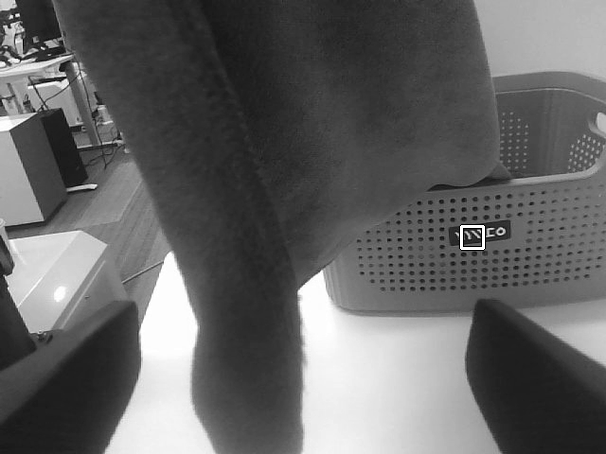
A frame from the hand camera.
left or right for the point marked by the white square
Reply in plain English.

From the hand's current position, the point marked by the white square is to the right.

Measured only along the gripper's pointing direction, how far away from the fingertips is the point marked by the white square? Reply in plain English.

Along the tool axis, the point marked by the white square sits beyond the tool tip by 26.7 cm.

